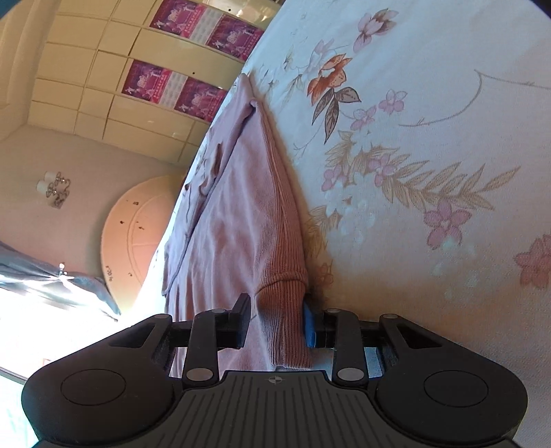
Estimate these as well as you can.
What's the distance from my viewpoint to the spot at (x=434, y=241)?
A) 10.8 centimeters
B) 18.6 centimeters
Answer: A)
Now determine: the spot at (x=109, y=265) or the spot at (x=427, y=93), which is farther from the camera?
A) the spot at (x=427, y=93)
B) the spot at (x=109, y=265)
Answer: B)
What's the distance between the spot at (x=448, y=108) and the spot at (x=109, y=265)?
A) 173.6 centimeters
B) 107.9 centimeters
Answer: A)
Range to the spot at (x=338, y=98)?
A) 2.2 centimeters
B) 4.6 centimeters
C) 20.5 centimeters
D) 9.7 centimeters
Answer: C)
Let me check the distance from the spot at (x=96, y=290) to the spot at (x=338, y=98).
A) 322.3 centimeters
B) 153.6 centimeters
Answer: B)
How far is the spot at (x=434, y=241) located from the spot at (x=276, y=440)?
A) 11.0 centimeters
B) 3.8 centimeters
C) 6.4 centimeters
D) 2.2 centimeters
Answer: A)
If I'm looking through this camera, how far away is the spot at (x=448, y=108)?
A) 5.6 centimeters
B) 2.8 centimeters
C) 11.1 centimeters
D) 22.1 centimeters
Answer: C)
